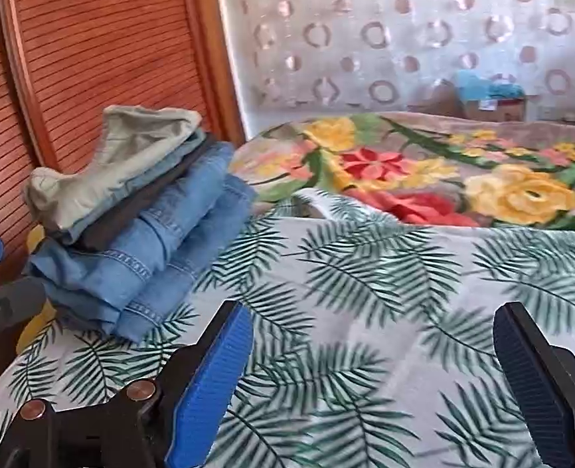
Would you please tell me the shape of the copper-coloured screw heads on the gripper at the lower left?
Round
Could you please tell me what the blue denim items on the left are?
Folded jeans
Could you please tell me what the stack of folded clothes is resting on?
The leaf-print sheet
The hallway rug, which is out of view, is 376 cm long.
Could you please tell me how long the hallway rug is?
The hallway rug is 376 cm long.
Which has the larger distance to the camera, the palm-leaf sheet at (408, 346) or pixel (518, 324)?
the palm-leaf sheet at (408, 346)
